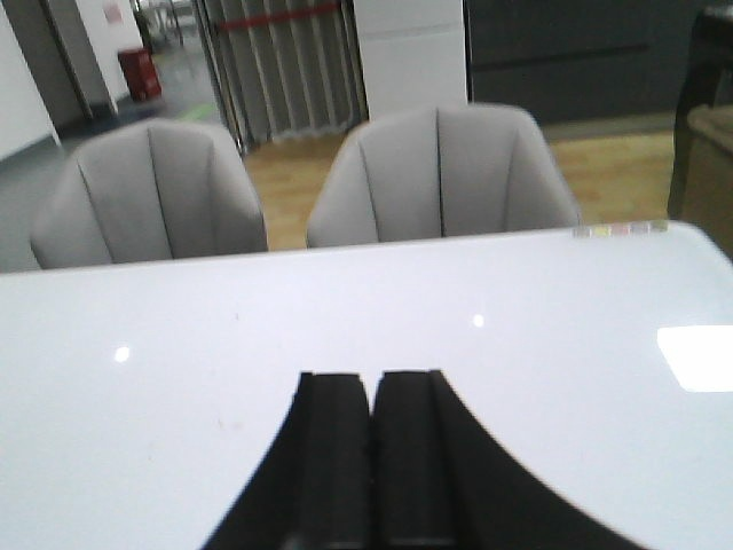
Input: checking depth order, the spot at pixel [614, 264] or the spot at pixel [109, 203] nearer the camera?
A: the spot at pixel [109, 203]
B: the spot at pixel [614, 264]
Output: B
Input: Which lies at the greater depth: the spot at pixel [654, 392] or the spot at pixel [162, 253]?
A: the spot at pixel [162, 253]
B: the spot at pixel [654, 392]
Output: A
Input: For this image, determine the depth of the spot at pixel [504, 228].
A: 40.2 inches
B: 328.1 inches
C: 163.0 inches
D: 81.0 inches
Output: A
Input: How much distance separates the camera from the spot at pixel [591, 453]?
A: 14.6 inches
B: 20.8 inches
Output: B
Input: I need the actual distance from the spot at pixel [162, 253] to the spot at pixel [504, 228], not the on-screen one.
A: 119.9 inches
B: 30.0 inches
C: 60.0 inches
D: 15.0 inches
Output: B
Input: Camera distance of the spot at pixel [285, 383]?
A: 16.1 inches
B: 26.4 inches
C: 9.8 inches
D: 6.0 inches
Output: B
